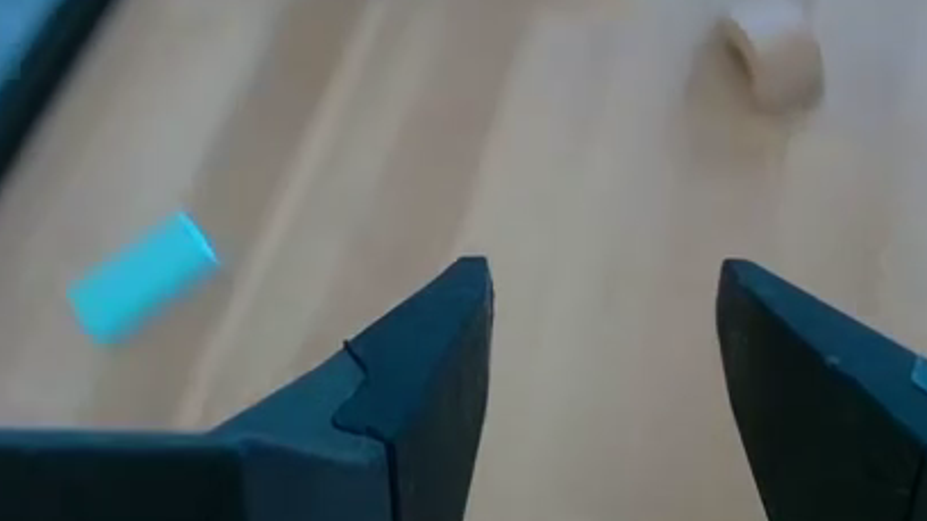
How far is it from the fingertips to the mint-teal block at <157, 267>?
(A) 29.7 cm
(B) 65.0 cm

A

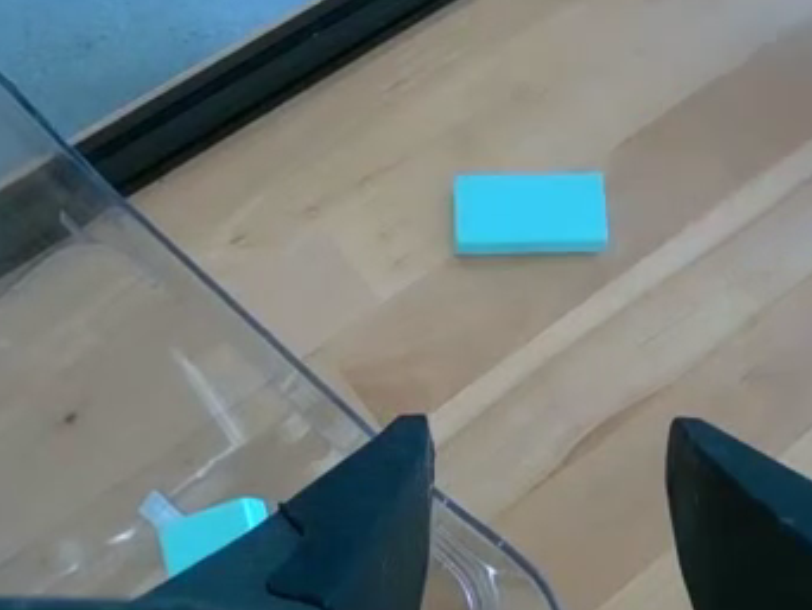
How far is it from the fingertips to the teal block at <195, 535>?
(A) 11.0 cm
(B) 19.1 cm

B

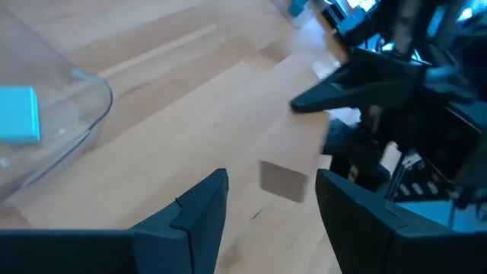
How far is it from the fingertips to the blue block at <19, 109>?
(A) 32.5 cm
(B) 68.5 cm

A

